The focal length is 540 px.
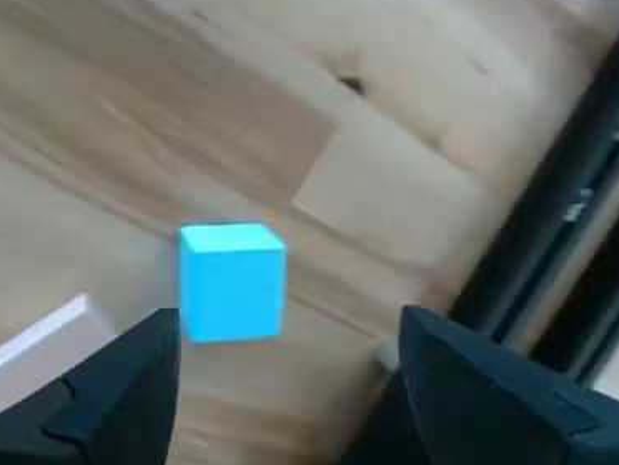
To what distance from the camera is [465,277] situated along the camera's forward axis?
0.242 m

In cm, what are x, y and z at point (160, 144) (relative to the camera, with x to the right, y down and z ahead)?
(-5.0, -3.0, 17.7)

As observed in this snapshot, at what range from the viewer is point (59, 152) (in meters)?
0.165

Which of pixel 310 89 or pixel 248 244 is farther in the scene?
pixel 310 89

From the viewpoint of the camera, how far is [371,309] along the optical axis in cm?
22.7

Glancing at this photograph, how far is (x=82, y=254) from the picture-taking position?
6.92 inches

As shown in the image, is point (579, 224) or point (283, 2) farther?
point (579, 224)

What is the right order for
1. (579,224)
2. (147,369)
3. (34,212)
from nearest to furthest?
1. (147,369)
2. (34,212)
3. (579,224)

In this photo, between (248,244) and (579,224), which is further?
(579,224)

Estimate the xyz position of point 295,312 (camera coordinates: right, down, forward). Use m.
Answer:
(-0.006, 0.032, 0.214)

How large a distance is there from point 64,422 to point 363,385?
0.623ft

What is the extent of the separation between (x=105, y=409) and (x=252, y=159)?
0.137 metres

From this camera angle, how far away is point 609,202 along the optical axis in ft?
0.805

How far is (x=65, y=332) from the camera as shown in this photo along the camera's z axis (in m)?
0.176

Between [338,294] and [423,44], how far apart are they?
100 millimetres

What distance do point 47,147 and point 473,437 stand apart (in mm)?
147

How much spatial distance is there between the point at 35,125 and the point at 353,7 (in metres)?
0.115

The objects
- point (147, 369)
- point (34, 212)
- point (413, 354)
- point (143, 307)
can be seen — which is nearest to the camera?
point (147, 369)

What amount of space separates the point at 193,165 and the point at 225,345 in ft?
0.234

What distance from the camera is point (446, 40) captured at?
0.210m

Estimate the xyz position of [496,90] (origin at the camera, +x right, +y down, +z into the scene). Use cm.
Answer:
(7.3, -5.6, 22.3)

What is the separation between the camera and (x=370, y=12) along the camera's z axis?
19.6 centimetres

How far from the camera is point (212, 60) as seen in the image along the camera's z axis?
17.7cm
